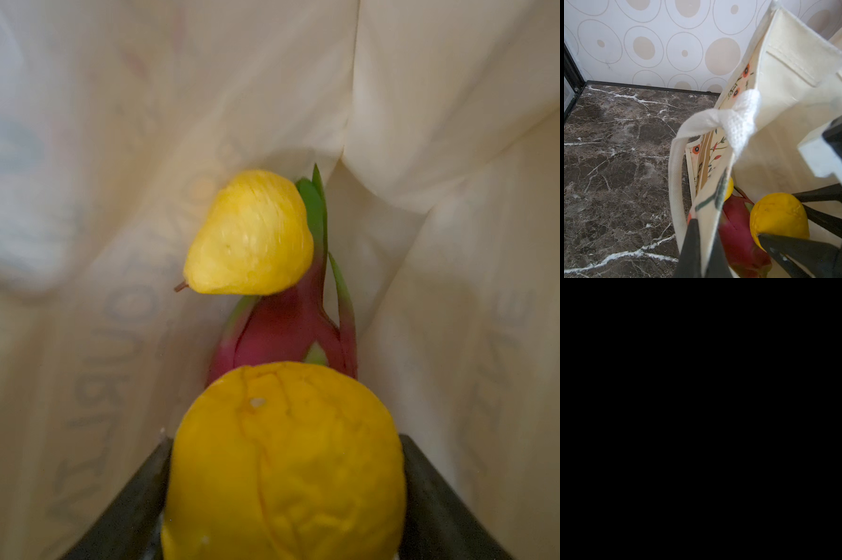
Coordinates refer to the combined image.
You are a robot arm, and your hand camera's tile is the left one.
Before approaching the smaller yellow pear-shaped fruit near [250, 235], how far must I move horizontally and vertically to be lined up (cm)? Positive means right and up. [-1.3, 4.3]
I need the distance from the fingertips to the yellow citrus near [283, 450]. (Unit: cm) 2.8
